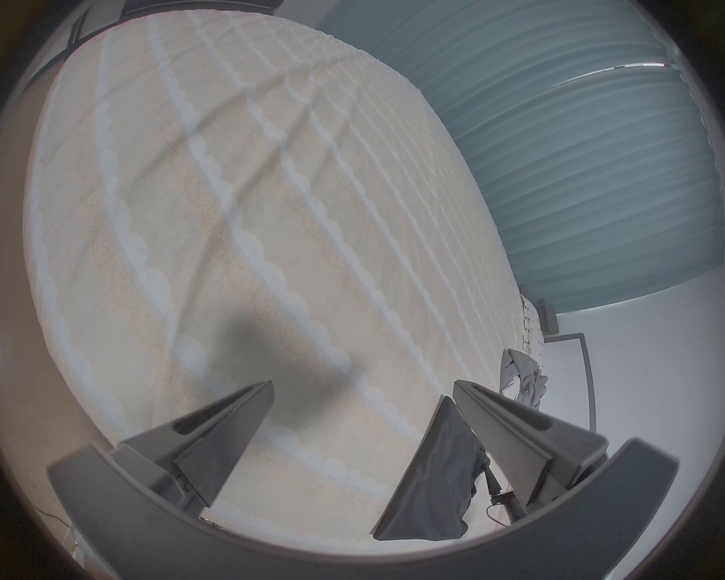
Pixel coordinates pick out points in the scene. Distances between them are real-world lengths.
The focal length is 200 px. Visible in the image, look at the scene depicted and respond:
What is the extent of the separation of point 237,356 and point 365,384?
11.4 cm

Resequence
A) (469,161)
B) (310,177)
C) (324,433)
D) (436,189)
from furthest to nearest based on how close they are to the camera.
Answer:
(469,161)
(436,189)
(310,177)
(324,433)

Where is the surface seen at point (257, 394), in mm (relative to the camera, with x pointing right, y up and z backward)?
(-46, -46, -74)

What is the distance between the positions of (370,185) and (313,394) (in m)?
0.245

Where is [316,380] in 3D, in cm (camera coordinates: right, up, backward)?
(-3.5, -7.1, -14.3)

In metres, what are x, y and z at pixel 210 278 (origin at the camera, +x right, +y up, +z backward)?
(-0.099, 0.007, -0.109)

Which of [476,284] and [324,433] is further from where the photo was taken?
[476,284]

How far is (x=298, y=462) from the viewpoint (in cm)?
11.5

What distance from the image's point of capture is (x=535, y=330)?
95.1cm

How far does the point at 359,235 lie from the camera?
0.675 feet

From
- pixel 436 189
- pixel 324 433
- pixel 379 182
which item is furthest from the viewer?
pixel 436 189

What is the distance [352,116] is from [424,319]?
0.333m

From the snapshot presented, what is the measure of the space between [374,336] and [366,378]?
42 mm

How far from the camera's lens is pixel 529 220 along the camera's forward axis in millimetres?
1085

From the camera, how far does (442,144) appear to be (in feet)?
2.041

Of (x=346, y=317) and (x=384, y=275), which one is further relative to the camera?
(x=384, y=275)

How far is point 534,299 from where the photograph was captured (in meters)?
1.374

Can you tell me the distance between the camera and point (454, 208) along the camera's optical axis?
46.2 cm

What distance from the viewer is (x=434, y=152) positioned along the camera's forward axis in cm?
48.9

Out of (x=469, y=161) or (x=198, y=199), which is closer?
(x=198, y=199)

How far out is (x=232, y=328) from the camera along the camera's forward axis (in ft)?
0.371

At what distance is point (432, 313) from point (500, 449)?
0.757 ft

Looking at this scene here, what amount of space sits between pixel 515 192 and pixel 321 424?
1.627m
